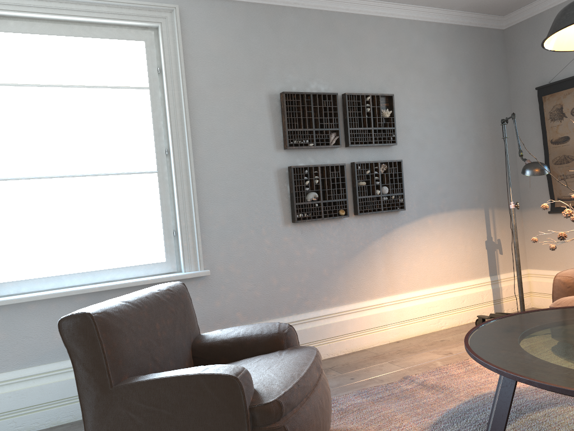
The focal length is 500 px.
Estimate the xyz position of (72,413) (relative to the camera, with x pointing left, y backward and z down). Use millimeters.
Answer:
(1265, -2933, 1188)

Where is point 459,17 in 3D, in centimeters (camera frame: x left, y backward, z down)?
(-154, -445, -175)

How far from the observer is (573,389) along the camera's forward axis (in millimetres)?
1471

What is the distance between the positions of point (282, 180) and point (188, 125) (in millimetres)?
788

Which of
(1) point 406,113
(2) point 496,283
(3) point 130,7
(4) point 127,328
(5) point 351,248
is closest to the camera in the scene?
(4) point 127,328

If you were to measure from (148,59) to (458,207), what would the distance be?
284 cm

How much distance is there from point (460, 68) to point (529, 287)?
2.13 meters

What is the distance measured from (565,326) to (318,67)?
2.52m

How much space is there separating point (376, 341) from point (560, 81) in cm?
270

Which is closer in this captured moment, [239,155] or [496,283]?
[239,155]

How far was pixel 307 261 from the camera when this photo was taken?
3711 millimetres

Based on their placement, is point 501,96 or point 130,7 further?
point 501,96

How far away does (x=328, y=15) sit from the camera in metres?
3.90

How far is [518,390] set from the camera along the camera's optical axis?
268 centimetres

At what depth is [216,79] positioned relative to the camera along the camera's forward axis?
136 inches

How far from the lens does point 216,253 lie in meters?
3.40

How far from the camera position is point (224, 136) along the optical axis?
347cm

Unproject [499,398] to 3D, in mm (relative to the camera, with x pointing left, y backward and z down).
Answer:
(-852, -1996, 748)

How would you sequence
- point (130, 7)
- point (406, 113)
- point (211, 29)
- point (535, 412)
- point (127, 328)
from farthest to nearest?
point (406, 113)
point (211, 29)
point (130, 7)
point (535, 412)
point (127, 328)

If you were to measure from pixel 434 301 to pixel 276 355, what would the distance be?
2.27m

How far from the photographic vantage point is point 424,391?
2.81 metres

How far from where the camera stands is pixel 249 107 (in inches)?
140
